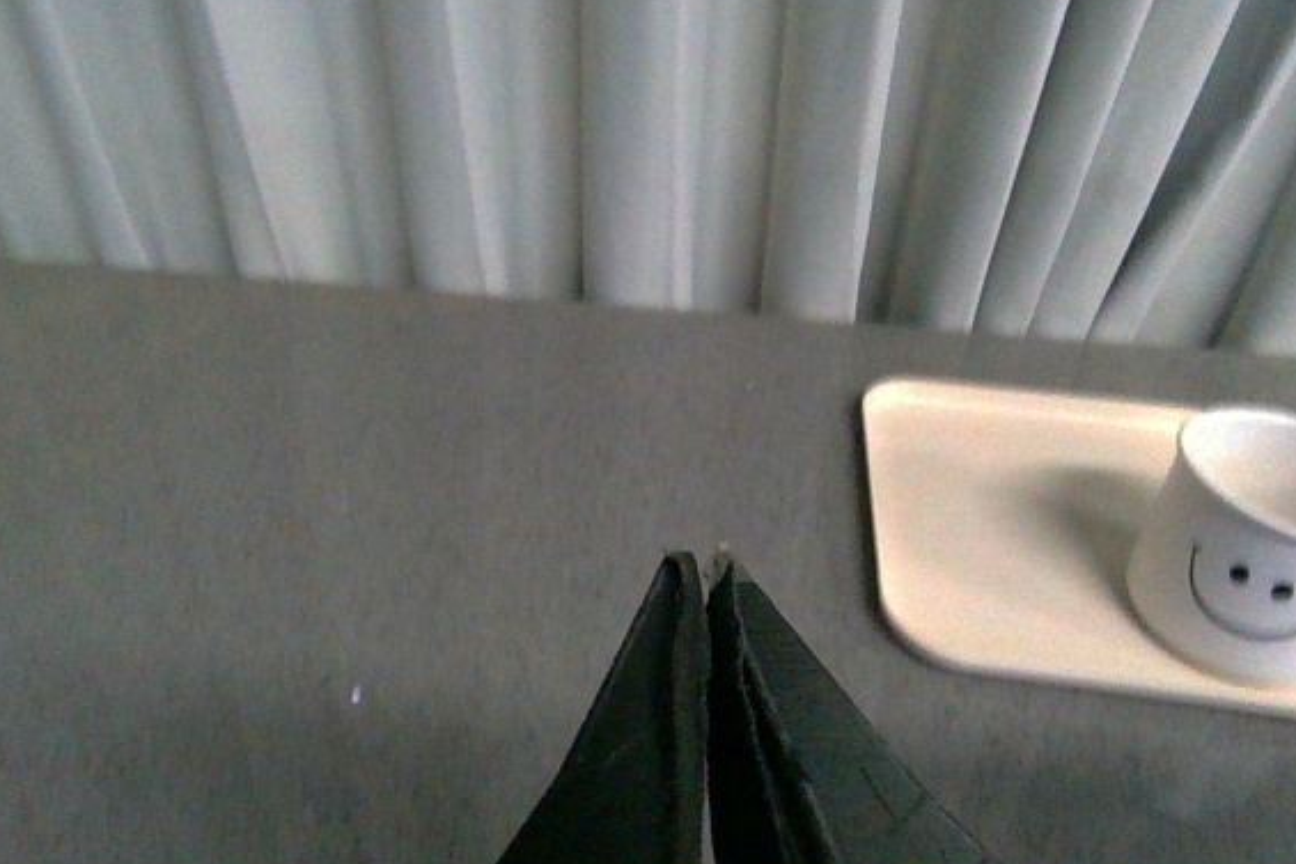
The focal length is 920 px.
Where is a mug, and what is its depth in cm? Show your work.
Position in the image: (1239, 560)
Edges: (1237, 406), (1237, 681)
Apparent size = 681 - 406 = 275 px
True size ≈ 11.4 cm
Distance from the camera = focal length · true size / apparent size = 920 · 11.4 / 275 = 38.1 cm
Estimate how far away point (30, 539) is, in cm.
44.8
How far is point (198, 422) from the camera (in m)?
0.54
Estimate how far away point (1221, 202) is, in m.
0.58
